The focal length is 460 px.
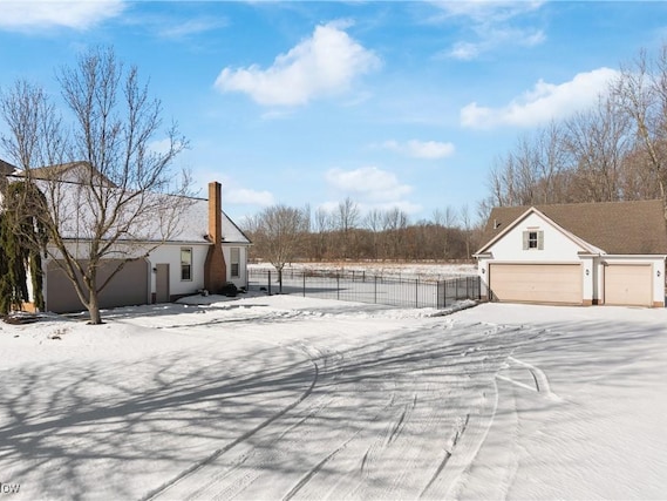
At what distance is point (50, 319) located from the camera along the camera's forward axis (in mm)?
15483

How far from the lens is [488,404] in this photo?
7162 millimetres

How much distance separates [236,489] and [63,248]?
12.3m

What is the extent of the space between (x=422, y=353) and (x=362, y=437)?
5492 mm

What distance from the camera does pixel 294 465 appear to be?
4.95 m

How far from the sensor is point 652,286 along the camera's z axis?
22156 mm

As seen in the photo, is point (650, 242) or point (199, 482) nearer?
point (199, 482)

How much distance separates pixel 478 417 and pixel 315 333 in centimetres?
756

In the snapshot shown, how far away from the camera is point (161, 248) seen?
21.9 metres

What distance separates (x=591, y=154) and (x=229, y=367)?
146 feet

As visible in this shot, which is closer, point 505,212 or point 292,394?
point 292,394

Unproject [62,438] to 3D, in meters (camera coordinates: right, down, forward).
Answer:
(-3.33, 2.31, 5.63)

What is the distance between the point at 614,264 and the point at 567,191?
2668 centimetres

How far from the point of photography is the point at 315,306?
68.2ft

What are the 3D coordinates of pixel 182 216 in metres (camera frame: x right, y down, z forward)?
(-8.25, -1.85, 24.99)

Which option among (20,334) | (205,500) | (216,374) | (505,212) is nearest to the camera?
(205,500)

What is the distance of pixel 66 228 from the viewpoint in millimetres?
18372

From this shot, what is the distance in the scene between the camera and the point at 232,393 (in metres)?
7.52

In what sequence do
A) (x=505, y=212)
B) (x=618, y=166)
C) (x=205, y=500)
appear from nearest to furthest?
(x=205, y=500), (x=505, y=212), (x=618, y=166)

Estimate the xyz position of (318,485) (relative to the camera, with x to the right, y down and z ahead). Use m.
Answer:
(-0.15, 2.31, 4.52)

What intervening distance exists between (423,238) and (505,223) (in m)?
49.6

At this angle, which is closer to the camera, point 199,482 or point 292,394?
point 199,482

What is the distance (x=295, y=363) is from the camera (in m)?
9.84
